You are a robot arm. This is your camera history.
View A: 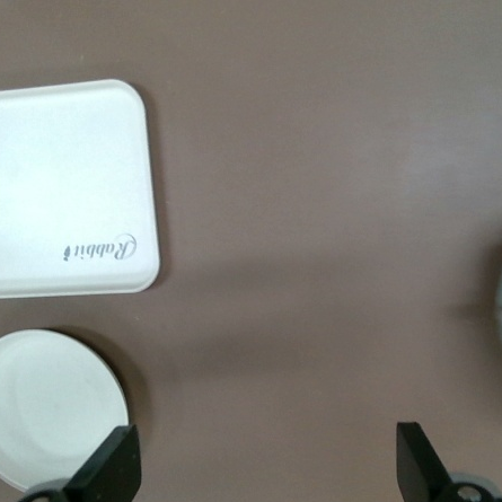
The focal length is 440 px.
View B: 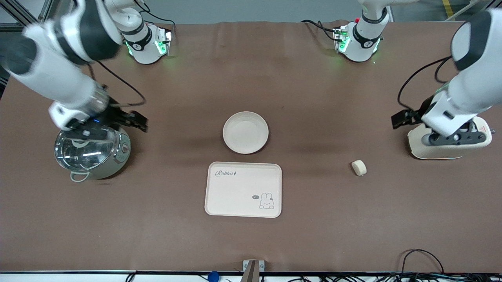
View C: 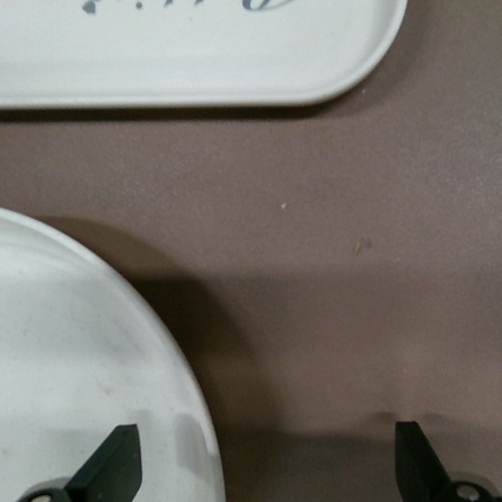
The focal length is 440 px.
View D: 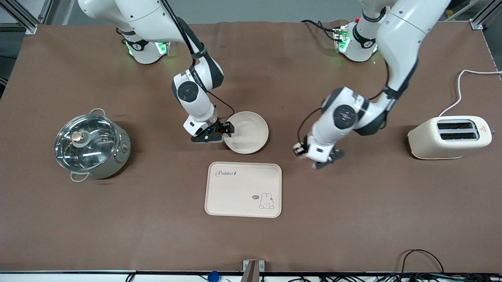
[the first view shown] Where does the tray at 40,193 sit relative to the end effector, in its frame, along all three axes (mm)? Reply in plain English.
Looks like 263 millimeters left, 109 millimeters up and 319 millimeters forward.

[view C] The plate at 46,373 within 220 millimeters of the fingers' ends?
Yes

